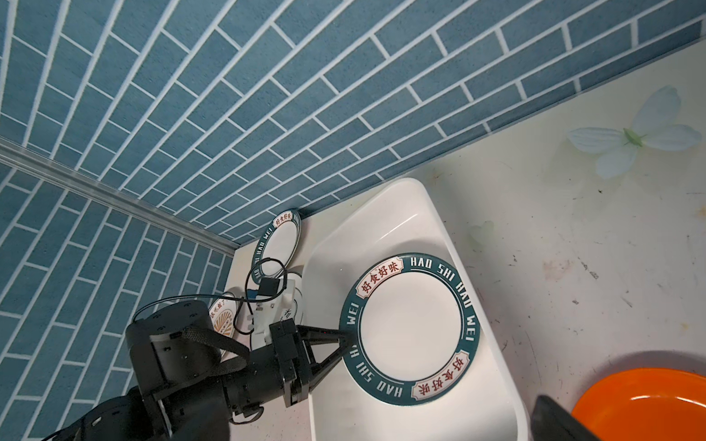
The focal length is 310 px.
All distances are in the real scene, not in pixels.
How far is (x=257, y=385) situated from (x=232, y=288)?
0.573 meters

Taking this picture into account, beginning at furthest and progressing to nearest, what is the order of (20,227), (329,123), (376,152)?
(20,227) > (376,152) > (329,123)

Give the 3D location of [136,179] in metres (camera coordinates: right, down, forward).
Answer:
(-0.483, -0.084, 0.737)

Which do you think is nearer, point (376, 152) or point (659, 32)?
point (659, 32)

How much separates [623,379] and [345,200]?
522mm

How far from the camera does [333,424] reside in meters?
0.386

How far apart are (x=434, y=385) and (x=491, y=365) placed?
2.64 inches

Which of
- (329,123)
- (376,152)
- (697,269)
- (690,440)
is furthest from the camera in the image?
(376,152)

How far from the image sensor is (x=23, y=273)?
0.651m

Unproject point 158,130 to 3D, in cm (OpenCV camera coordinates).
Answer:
(-34.6, -14.9, 59.2)

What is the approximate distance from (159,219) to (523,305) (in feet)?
2.846

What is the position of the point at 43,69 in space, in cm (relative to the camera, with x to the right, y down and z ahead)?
(-46.0, -21.0, 51.2)

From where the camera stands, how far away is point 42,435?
60.2 centimetres

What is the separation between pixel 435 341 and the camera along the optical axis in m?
0.367

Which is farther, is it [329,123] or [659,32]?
[329,123]

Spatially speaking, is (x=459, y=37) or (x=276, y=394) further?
(x=459, y=37)

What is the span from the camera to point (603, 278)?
29.3cm

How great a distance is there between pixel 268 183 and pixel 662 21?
0.650 m

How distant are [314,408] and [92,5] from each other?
54.4cm

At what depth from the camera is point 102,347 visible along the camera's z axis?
2.295 ft

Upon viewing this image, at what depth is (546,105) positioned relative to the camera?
1.444ft

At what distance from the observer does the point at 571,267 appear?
31.6 centimetres

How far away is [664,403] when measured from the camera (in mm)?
220
